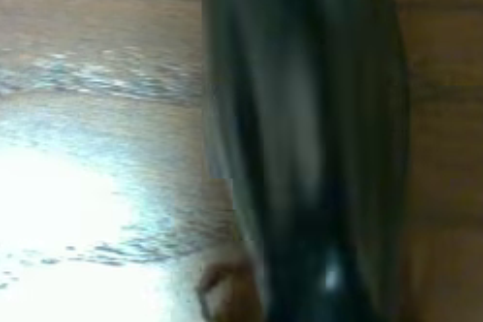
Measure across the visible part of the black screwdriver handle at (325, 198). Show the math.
True size ≈ 2.2 cm
Edge pixels: (233, 202), (406, 195)
Size in the image = √((406 − 233)² + (202 − 195)²) = 173 px
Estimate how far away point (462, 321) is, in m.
0.097
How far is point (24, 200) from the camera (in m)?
0.089
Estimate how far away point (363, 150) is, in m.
0.073
